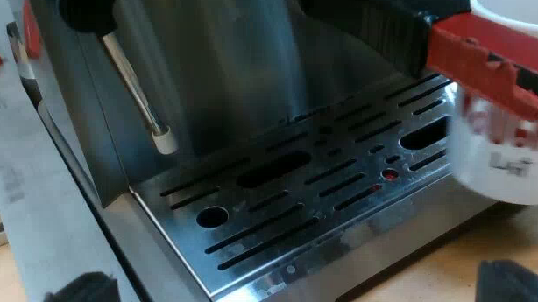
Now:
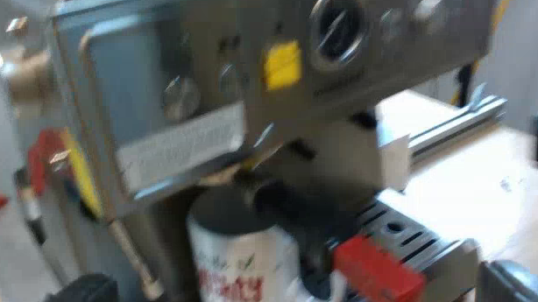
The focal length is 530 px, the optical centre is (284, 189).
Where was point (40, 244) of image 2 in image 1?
[35, 106]
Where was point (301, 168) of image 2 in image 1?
hidden
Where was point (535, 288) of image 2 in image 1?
on the gripper
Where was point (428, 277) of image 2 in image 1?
hidden
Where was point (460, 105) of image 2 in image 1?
hidden
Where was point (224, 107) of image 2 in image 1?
out of view
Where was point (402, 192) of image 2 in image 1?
hidden
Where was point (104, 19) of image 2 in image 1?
out of view
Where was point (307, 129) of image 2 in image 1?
out of view
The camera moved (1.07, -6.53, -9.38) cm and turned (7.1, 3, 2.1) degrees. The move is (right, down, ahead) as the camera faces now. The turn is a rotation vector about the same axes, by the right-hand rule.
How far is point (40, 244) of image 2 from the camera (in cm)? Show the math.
Match in image 1: (35, 106)
Lens distortion: small
With the camera's turn undone = (35, 106) rotated by (-7.1, -3, -2.1) degrees = (1, 181)
Shift in y = 181 - 244 = -63 px
Pixels from centre = 181 - 189 = -8 px
Depth = (focal length · move down - pixels from centre · move ahead) / shift = (530 · (-6.53) - (-8) · (-9.38)) / (-63) = (-3460.9 - 75.04) / (-63) = -3535.94 / (-63) = 56.1 cm
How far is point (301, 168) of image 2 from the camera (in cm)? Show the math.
Match in image 1: hidden, so can't triangulate
Depth ≈ 47.9 cm
